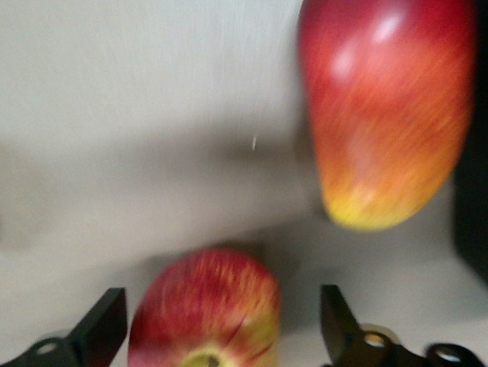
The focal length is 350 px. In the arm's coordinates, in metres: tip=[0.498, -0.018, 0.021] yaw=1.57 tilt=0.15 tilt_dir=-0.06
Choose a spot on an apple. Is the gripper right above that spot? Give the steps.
Apple: pixel (204, 313)
Where the gripper would land: (225, 296)
Gap right in the image ≈ -0.006 m
Gap up in the image ≈ 0.009 m (as if seen from straight overhead; perspective puts the point's pixel below the landing spot)
Image right, in the arm's axes = (cos(yaw), sin(yaw)) = (cos(1.57), sin(1.57)) = (0.001, 1.000)
Image up, in the arm's axes = (-sin(yaw), cos(yaw)) = (-1.000, 0.001)
Move = gap right · image right + gap up · image up = -0.006 · (0.001, 1.000) + 0.009 · (-1.000, 0.001) = (-0.009, -0.006) m
Target = tip + move = (0.498, -0.018) + (-0.009, -0.006) = (0.489, -0.024) m
Length of the move = √((-0.009)² + (-0.006)²) = 0.011 m
Lined up (within 0.02 m)? 0.011 < 0.02, so yes
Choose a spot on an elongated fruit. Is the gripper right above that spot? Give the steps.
Elongated fruit: pixel (387, 80)
Where the gripper would land: (225, 296)
Gap right in the image ≈ 0.060 m
Gap up in the image ≈ 0.098 m
Image right, in the arm's axes = (cos(yaw), sin(yaw)) = (cos(1.57), sin(1.57)) = (0.001, 1.000)
Image up, in the arm's axes = (-sin(yaw), cos(yaw)) = (-1.000, 0.001)
Move = gap right · image right + gap up · image up = 0.060 · (0.001, 1.000) + 0.098 · (-1.000, 0.001) = (-0.098, 0.060) m
Target = tip + move = (0.498, -0.018) + (-0.098, 0.060) = (0.400, 0.042) m
Length of the move = √((-0.098)² + 0.060²) = 0.115 m
Lined up (within 0.02 m)? 0.115 ≥ 0.02, so no
